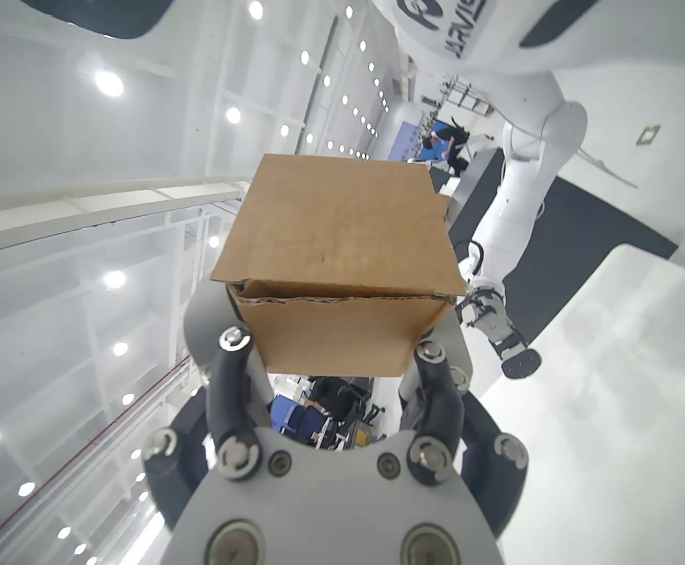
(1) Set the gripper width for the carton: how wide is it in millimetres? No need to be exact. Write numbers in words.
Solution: eighty millimetres
